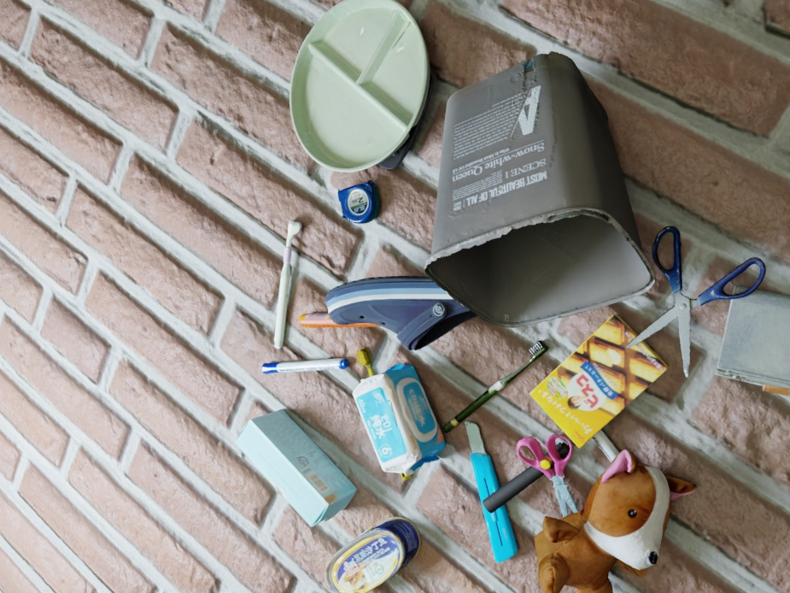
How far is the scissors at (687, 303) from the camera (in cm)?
85.8
